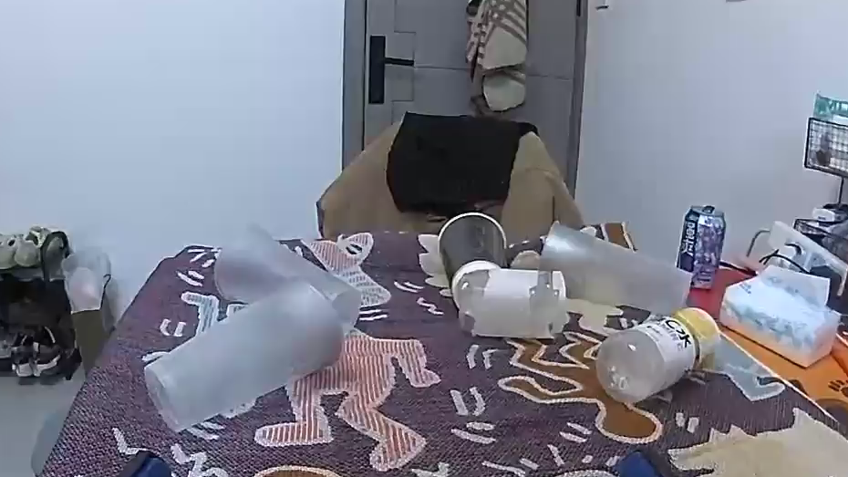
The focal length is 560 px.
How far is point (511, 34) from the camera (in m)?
1.705
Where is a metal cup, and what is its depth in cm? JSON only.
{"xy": [472, 239], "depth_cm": 66.8}
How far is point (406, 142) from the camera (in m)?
1.277
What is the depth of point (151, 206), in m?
1.876
